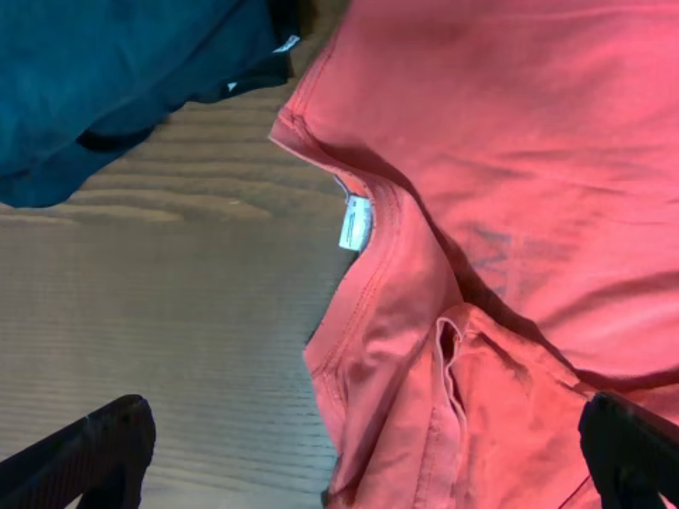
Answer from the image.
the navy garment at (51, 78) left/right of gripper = left
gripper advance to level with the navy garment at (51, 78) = 0.123 m
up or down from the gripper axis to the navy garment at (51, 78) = up
